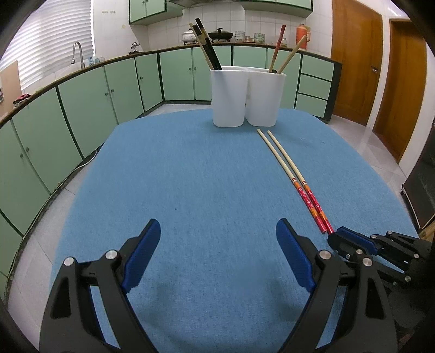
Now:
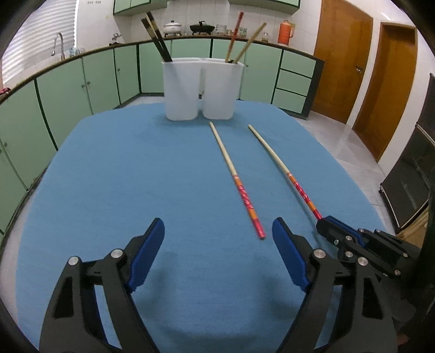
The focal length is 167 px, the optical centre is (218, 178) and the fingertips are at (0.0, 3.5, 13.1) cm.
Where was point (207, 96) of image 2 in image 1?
[253, 104]
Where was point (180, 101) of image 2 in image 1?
[228, 108]
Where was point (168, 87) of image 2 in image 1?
[217, 94]
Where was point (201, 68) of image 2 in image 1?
[248, 77]
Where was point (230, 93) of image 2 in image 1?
[274, 102]
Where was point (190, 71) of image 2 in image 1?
[238, 80]
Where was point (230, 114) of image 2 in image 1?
[274, 121]
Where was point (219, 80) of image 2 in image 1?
[265, 89]
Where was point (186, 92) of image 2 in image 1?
[233, 100]
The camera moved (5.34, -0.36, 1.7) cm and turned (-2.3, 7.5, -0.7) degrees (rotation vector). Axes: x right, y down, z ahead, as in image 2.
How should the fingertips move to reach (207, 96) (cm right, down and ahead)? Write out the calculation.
Same point in image 1: (253, 104)
Lens distortion: too large to triangulate
Depth ≈ 29.8 cm
Right of the camera ≈ -2.1 cm
Down from the camera ≈ -15.8 cm
From the fingertips = (right, down, depth) - fingertips = (-2.1, -15.8, 29.8) - (0.0, 3.5, 13.1) = (-2.1, -19.3, 16.7) cm
Between the fingers? no
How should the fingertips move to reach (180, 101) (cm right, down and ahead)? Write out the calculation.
Same point in image 1: (228, 108)
Lens distortion: too large to triangulate
Depth ≈ 28.6 cm
Right of the camera ≈ -7.2 cm
Down from the camera ≈ -14.5 cm
From the fingertips = (right, down, depth) - fingertips = (-7.2, -14.5, 28.6) - (0.0, 3.5, 13.1) = (-7.2, -18.0, 15.5) cm
Between the fingers? no
